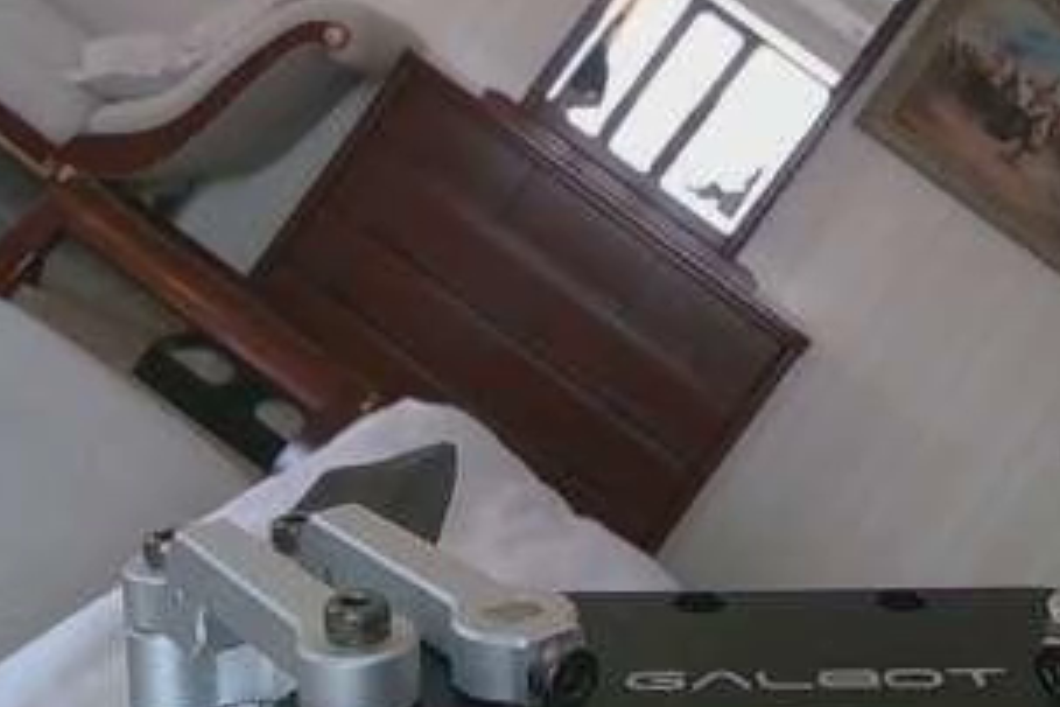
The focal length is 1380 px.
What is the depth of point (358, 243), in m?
3.14
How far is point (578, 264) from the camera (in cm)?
315.3
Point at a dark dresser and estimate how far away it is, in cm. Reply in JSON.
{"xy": [456, 260], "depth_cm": 314.4}
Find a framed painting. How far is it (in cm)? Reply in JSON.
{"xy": [1023, 103], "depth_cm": 359.8}
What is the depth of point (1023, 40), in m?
3.60
